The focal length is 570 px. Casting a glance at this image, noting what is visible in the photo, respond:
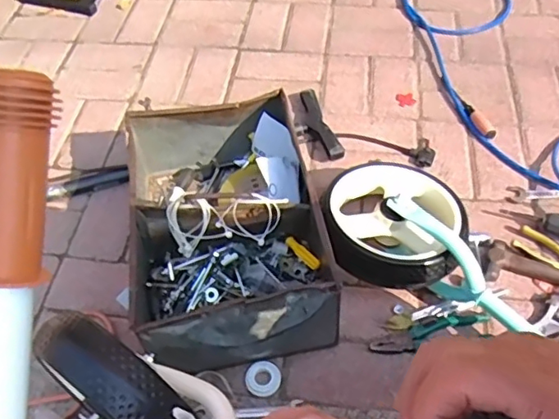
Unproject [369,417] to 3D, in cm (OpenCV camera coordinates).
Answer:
(12.5, 29.1, 78.9)

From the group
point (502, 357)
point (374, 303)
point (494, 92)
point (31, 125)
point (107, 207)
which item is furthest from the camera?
point (494, 92)

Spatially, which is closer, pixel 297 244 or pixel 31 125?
pixel 31 125

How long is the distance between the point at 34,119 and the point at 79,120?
3.241ft

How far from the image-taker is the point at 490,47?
1273 millimetres

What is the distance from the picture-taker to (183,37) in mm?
1312

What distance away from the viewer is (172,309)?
2.756ft

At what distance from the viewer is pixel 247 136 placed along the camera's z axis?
40.32 inches

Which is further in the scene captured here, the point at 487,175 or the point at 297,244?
the point at 487,175

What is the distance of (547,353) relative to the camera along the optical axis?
280mm

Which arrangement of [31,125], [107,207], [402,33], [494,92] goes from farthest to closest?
[402,33] > [494,92] > [107,207] > [31,125]

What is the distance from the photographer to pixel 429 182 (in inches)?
37.24

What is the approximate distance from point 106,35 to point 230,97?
14.20 inches

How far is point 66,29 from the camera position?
1.329m

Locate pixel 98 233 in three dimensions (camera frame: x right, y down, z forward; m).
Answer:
(-0.315, 0.042, 0.986)

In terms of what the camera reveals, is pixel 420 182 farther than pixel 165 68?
No

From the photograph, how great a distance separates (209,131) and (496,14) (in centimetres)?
79.2

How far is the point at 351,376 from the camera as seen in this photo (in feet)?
2.698

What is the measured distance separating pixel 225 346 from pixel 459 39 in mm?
919

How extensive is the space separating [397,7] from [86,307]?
0.994 meters

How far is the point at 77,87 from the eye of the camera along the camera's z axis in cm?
120.8

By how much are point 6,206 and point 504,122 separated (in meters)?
1.075

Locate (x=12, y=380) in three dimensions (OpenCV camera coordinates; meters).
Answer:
(-0.111, 0.071, 0.235)
